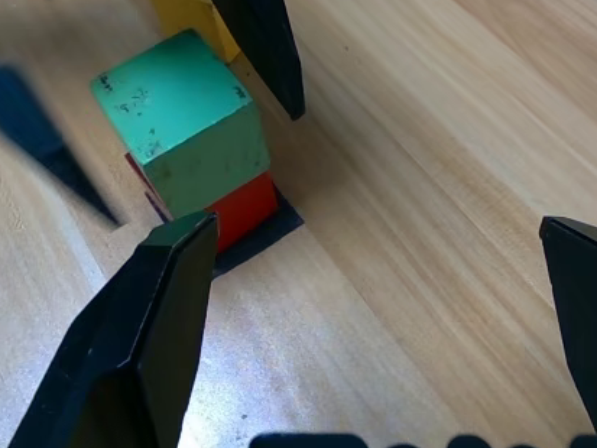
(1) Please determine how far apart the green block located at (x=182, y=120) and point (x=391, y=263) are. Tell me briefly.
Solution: 102 mm
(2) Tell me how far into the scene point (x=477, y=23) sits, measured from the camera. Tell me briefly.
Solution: 291 mm or so.
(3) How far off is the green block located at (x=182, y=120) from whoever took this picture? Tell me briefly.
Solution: 186 mm or so.
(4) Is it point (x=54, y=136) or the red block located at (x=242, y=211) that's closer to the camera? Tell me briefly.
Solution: point (x=54, y=136)
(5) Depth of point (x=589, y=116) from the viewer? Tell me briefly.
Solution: 258 mm, roughly.
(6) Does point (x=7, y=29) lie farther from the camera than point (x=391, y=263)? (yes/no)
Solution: yes
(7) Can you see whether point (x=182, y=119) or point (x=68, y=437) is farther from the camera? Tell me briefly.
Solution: Point (x=182, y=119) is further away.
